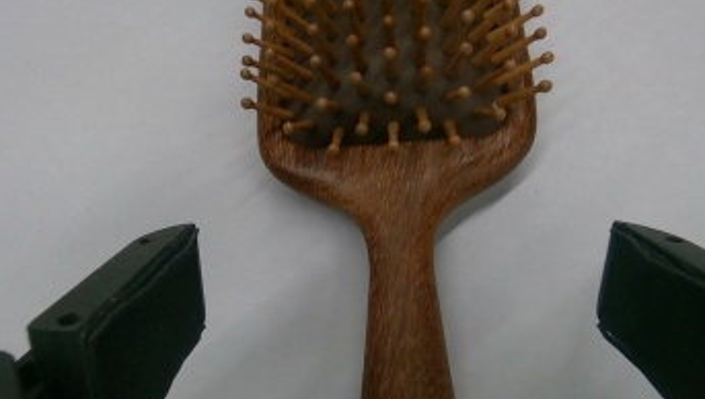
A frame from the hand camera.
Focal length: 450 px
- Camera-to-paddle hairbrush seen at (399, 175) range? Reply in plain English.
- As far as I can tell, the paddle hairbrush seen at (399, 175) is 12.2 cm from the camera.
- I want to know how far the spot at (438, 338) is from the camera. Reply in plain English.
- The distance between the lens and the spot at (438, 338) is 10.7 cm.
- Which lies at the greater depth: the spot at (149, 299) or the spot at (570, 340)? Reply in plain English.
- From the camera's viewpoint, the farther of the spot at (149, 299) and the spot at (570, 340) is the spot at (570, 340).
